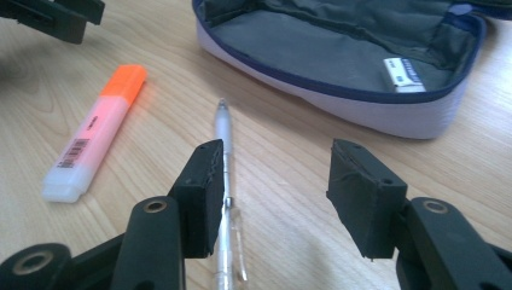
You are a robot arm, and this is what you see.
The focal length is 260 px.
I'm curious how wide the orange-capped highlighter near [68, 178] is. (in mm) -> 24
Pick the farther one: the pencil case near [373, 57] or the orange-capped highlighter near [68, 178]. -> pencil case
